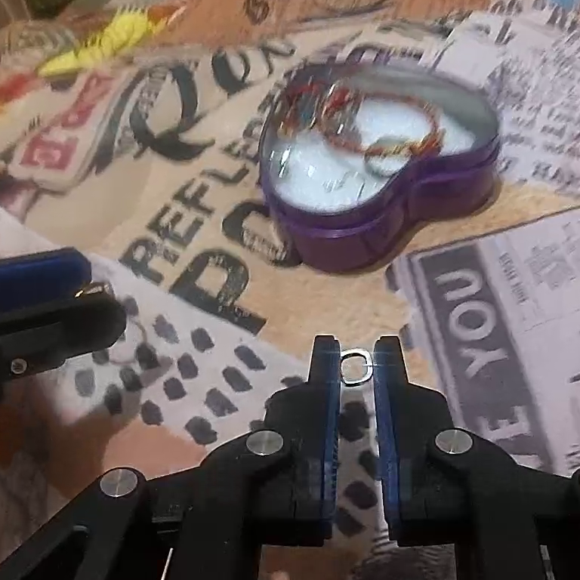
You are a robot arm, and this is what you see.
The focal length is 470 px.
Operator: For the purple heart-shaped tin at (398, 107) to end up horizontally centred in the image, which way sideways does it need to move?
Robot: Left.
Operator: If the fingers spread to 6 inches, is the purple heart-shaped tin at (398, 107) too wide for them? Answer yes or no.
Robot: No.
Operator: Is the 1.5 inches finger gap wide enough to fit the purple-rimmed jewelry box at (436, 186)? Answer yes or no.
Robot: No.
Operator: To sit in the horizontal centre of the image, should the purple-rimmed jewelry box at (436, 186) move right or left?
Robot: Left.
